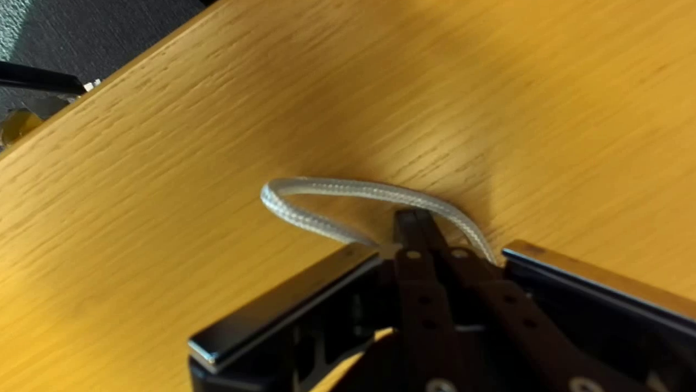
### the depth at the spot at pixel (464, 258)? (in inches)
Looking through the camera, the spot at pixel (464, 258) is about 5 inches away.

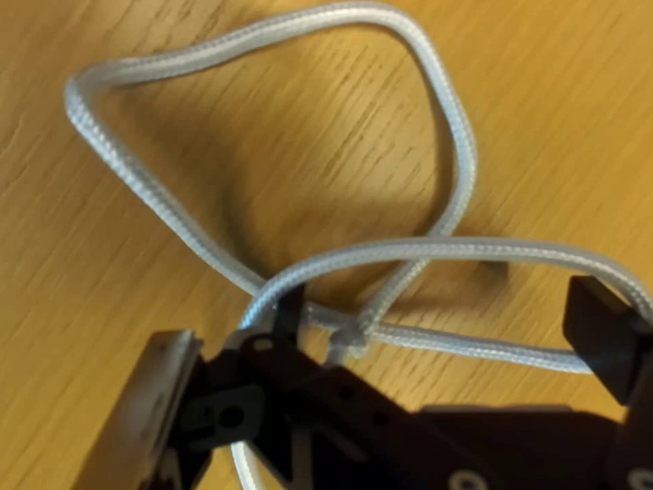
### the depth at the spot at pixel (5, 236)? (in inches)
Looking through the camera, the spot at pixel (5, 236) is about 6 inches away.

